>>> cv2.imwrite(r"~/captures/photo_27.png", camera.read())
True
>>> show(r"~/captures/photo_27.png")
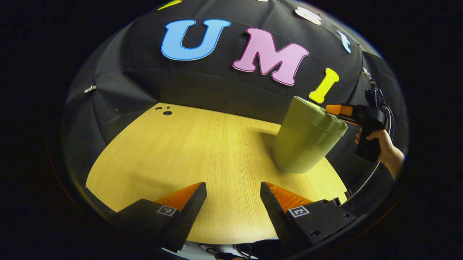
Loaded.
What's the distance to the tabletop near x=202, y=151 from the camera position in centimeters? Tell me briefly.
40.4cm from the camera.
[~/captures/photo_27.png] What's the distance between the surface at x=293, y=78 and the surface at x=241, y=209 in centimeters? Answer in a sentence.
It comes to 67.8cm.
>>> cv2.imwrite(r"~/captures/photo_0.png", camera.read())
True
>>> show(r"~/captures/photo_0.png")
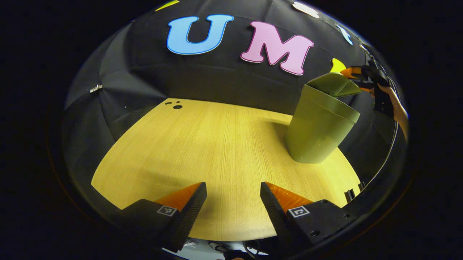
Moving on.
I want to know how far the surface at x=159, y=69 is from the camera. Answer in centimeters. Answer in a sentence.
Its depth is about 46.1cm.
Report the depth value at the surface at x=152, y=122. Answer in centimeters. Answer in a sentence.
It's roughly 42.4cm from the lens.
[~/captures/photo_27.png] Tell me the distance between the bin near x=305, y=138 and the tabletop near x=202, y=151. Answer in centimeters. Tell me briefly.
Close to 34.6cm.
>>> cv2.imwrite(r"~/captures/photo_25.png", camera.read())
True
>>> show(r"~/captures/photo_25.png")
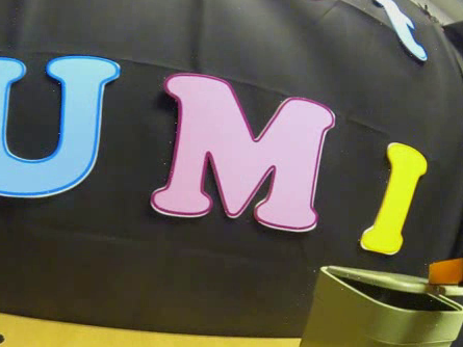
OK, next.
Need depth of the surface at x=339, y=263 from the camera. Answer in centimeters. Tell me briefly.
Approximately 70.8cm.
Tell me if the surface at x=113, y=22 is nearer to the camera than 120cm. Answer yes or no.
Yes.
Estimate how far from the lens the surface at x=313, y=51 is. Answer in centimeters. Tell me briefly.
68.5cm or so.
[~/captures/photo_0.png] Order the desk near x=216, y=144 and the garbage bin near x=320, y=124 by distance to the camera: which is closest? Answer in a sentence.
The garbage bin is closer.
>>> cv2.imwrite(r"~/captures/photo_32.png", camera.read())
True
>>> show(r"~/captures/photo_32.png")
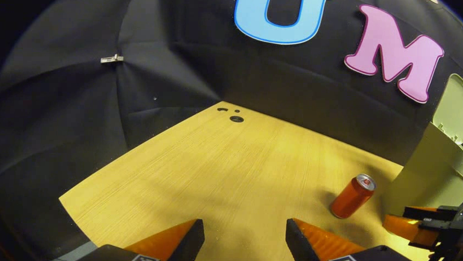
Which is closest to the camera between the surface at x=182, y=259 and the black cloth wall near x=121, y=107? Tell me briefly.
The surface at x=182, y=259, I think.
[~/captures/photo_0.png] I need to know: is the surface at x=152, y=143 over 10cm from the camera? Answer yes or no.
Yes.
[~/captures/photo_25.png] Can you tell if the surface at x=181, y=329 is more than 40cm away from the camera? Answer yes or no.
Yes.
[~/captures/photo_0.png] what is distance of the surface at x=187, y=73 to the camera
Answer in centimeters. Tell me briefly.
51.6cm from the camera.
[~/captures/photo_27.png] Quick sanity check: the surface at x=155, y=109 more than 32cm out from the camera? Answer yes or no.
Yes.
